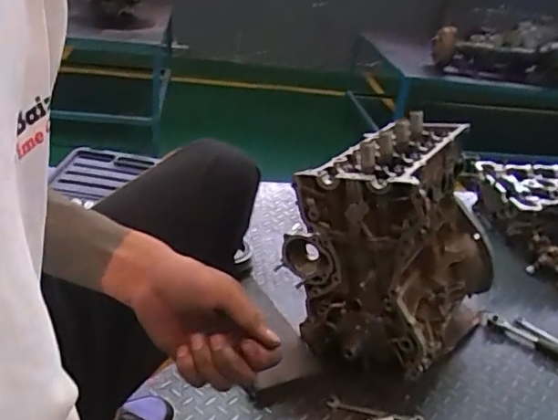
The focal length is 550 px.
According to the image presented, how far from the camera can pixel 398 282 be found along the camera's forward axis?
934 mm

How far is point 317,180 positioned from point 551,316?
722 mm

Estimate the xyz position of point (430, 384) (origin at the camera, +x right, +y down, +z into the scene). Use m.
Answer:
(0.289, 0.332, 1.051)

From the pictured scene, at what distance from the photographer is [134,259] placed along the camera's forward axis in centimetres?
46.6

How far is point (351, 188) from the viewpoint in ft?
3.036

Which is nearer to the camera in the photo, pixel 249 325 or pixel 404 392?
pixel 249 325

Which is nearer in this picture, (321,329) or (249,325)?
(249,325)

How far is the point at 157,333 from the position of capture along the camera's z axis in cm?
45.6

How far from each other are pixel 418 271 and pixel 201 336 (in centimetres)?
69.4

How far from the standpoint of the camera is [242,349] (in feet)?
1.421

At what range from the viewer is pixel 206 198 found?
63.8 cm

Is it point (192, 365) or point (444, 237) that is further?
point (444, 237)

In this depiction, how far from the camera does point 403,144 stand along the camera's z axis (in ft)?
3.533

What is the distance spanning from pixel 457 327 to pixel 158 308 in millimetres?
914

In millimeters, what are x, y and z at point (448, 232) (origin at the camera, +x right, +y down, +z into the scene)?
(341, 45, 1115)

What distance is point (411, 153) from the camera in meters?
1.032

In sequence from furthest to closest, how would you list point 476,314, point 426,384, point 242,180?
1. point 476,314
2. point 426,384
3. point 242,180

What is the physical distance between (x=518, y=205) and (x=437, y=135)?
16.71 inches

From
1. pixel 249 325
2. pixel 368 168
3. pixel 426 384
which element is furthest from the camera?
pixel 426 384

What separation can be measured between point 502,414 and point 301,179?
563 mm

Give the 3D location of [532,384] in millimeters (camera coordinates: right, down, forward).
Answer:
(502, 346, 1096)

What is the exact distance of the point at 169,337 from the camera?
0.451 m

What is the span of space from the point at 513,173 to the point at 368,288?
0.862 metres
